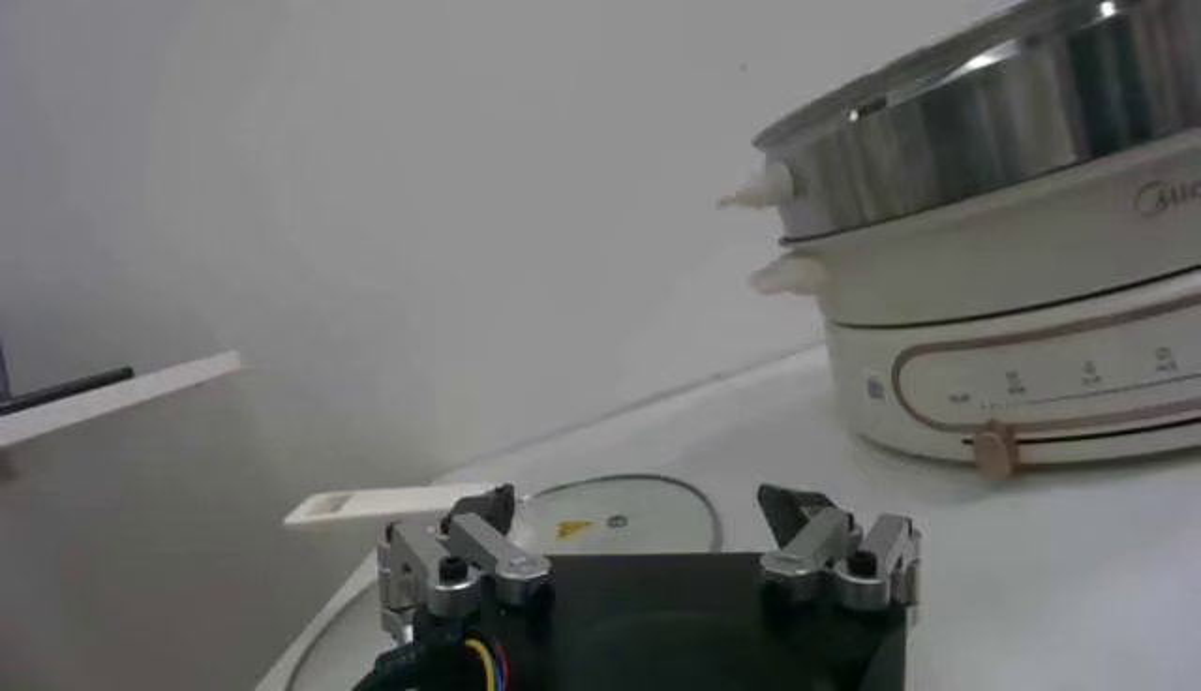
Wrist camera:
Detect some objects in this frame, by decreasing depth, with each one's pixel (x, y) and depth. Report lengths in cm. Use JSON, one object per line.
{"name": "black bar", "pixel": [12, 404], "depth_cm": 41.2}
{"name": "white plastic spatula", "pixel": [318, 511], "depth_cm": 40.9}
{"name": "white shelf", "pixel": [15, 429], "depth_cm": 39.3}
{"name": "white electric cooker", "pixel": [995, 228], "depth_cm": 27.8}

